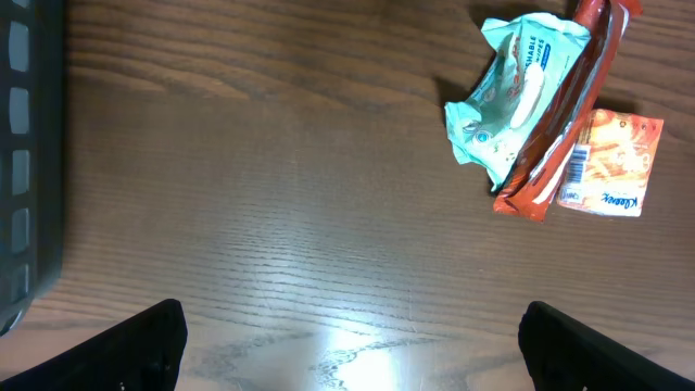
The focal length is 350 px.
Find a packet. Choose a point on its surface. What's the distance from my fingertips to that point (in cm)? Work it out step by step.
Where the fingertips would meet: pixel (346, 321), depth ≈ 9.5 cm
Packet: pixel (611, 159), depth ≈ 25.0 cm
Ahead = object depth − fingertip depth = 25.0 − 9.5 = 15.5 cm
Right of the fingertips ≈ 18.8 cm
Down from the fingertips ≈ -6.0 cm
Straight-line distance = √(ahead² + right² + down²) = √(15.5² + 18.8² + (-6.0)²) = 25.1 cm
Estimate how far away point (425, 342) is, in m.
0.296
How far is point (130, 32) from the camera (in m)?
0.256
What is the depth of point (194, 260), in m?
0.279
